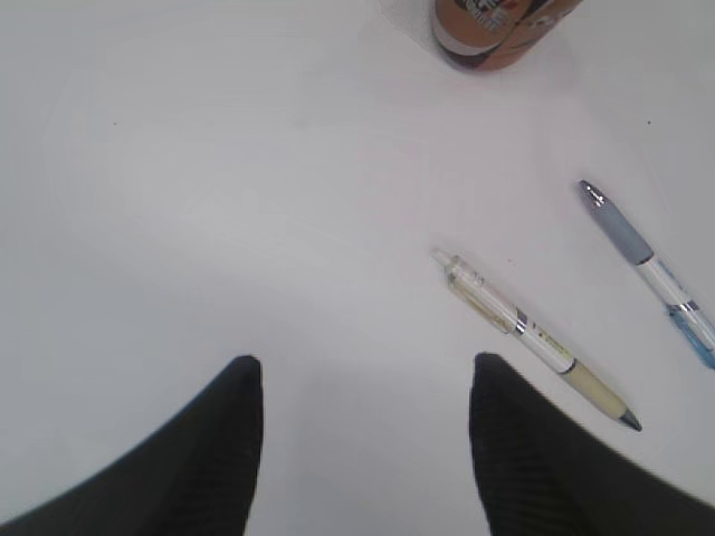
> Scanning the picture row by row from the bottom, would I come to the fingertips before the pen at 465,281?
Yes.
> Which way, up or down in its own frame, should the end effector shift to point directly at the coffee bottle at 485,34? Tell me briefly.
Shift up.
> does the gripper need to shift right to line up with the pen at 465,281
yes
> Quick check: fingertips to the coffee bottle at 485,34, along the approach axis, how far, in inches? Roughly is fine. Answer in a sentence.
Counting only the direction the gripper points, the coffee bottle at 485,34 is ahead of the jaw tips by 7in.
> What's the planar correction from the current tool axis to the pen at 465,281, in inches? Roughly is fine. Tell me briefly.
The gripper should go 2in to the right and 2in down.
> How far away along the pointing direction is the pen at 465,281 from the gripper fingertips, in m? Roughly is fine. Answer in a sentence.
Ignoring sideways offset, the pen at 465,281 is ahead of the fingertips along the gripper's pointing direction by 0.16m.
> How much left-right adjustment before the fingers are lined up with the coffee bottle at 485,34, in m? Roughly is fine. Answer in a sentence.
For the fingers to line up with the coffee bottle at 485,34, the hand should shift 0.06m to the right.
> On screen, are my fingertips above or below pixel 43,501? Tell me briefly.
In the 2D image, the fingertips are above pixel 43,501.
